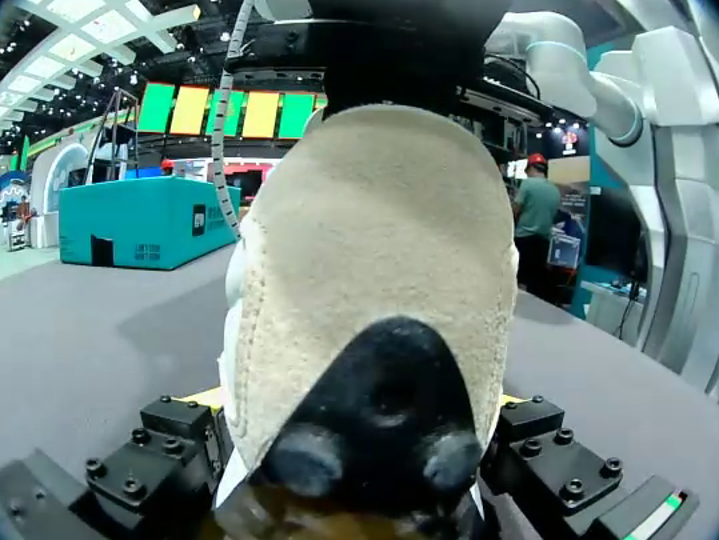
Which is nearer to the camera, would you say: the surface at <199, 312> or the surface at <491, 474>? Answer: surface at <491, 474>
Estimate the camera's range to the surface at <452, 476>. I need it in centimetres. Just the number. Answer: 4.4
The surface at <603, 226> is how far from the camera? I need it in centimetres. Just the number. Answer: 86.3
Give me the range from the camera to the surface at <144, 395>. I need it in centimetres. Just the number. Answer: 11.0
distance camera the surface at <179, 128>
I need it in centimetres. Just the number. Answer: 407.2
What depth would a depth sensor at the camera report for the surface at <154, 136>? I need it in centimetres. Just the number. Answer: 392.9
